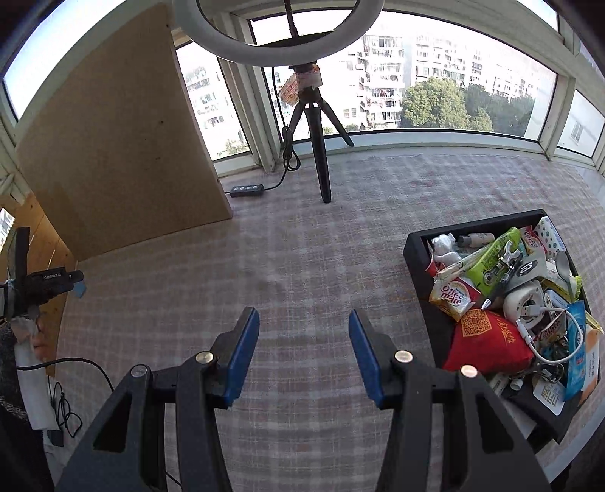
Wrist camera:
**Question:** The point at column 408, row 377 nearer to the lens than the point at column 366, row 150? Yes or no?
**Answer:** Yes.

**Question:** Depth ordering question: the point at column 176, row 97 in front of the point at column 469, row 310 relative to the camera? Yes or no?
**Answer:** No.

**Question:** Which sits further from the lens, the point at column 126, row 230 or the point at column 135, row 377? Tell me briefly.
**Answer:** The point at column 126, row 230, I'd say.

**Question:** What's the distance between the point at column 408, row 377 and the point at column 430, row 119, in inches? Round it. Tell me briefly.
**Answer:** About 22 in.

